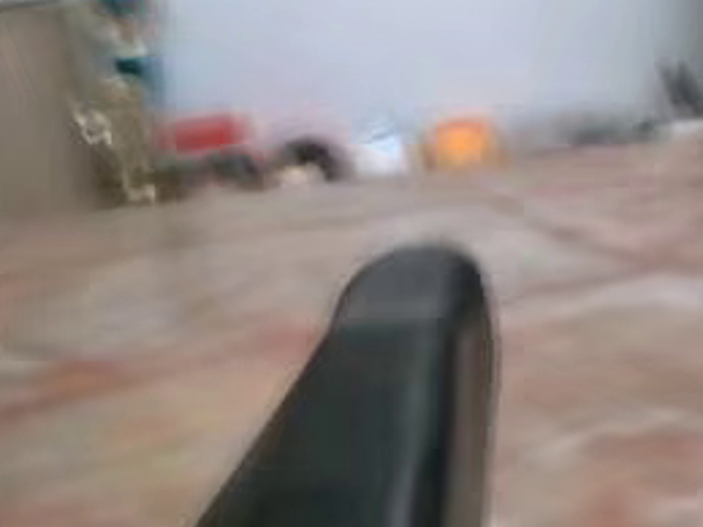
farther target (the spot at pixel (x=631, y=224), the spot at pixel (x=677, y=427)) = spot at pixel (x=631, y=224)
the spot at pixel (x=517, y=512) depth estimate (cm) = 37.8
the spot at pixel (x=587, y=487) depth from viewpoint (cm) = 38.5
